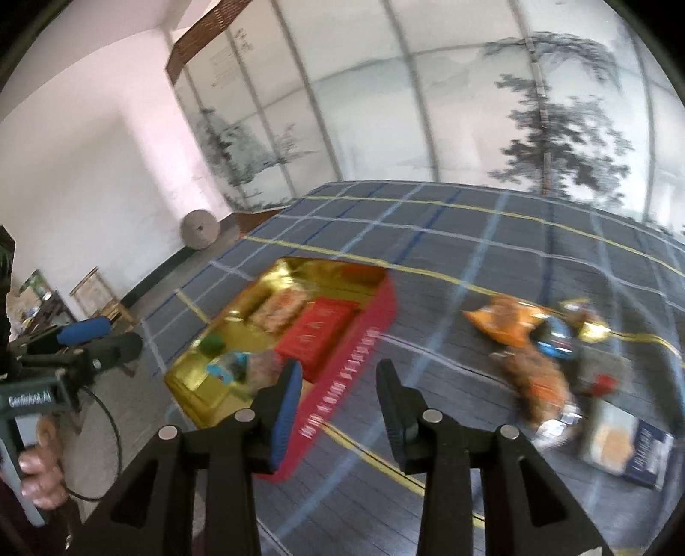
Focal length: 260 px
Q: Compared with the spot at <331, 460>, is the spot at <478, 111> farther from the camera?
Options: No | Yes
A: Yes
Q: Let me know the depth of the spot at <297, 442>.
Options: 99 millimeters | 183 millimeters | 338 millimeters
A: 183 millimeters
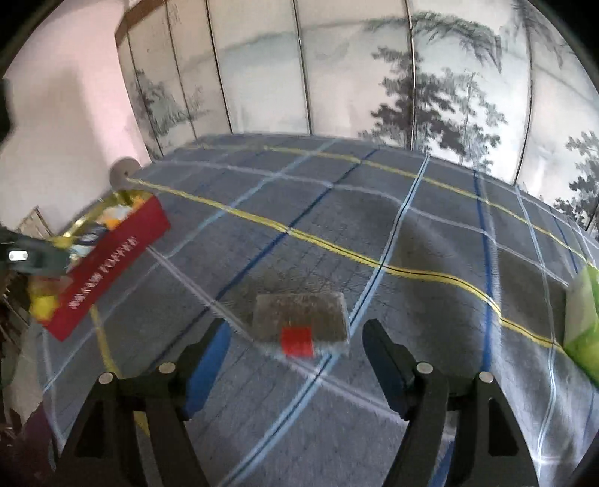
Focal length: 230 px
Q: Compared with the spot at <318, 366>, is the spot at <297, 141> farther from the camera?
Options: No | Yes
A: Yes
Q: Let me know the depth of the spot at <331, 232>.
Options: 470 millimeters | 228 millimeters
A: 228 millimeters
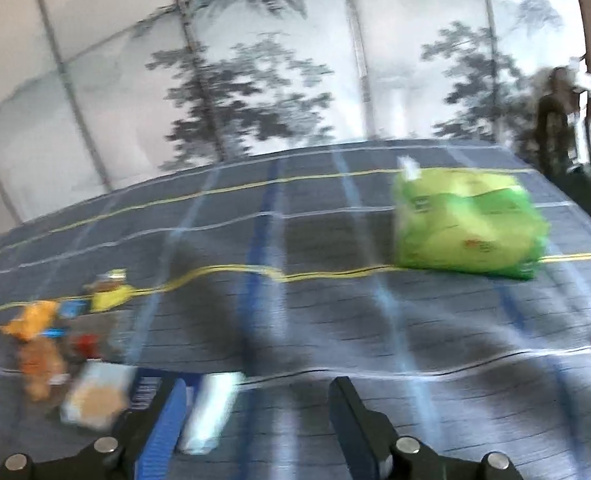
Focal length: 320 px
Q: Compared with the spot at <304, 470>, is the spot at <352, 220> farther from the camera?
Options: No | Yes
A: Yes
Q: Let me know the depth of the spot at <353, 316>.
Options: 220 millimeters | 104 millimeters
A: 220 millimeters
